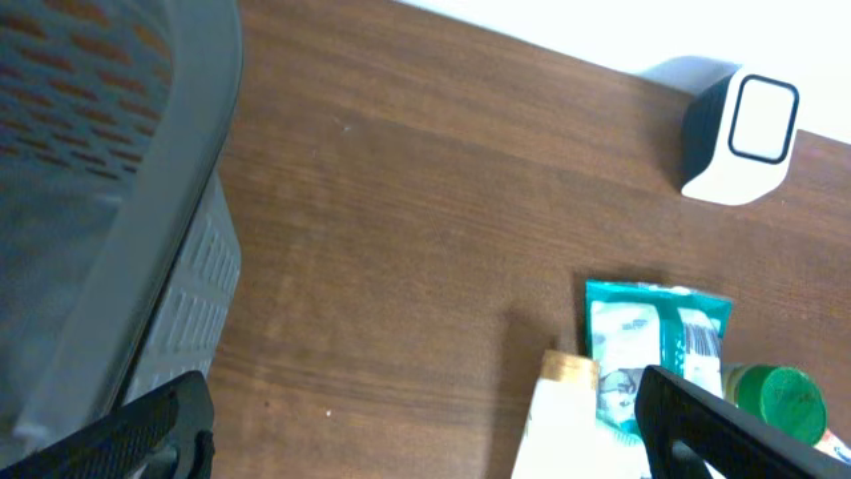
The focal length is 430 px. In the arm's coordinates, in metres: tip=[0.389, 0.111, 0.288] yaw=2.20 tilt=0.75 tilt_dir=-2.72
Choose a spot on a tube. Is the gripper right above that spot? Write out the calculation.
Tube: pixel (565, 413)
Going straight down, the gripper lands at: (360, 368)
Gap right in the image: about 0.172 m
Gap up in the image: about -0.035 m
Image right, in the arm's axes = (cos(yaw), sin(yaw)) = (cos(2.20), sin(2.20)) = (-0.589, 0.808)
Image up, in the arm's axes = (-sin(yaw), cos(yaw)) = (-0.808, -0.589)
Move = gap right * image right + gap up * image up = 0.172 * (-0.589, 0.808) + (-0.035) * (-0.808, -0.589) = (-0.073, 0.160) m
New position = tip + move = (0.389, 0.111) + (-0.073, 0.160) = (0.316, 0.271) m
Distance to move = sqrt((-0.073)^2 + 0.160^2) = 0.176 m
Lined up (within 0.02 m)? 0.176 >= 0.02, so no
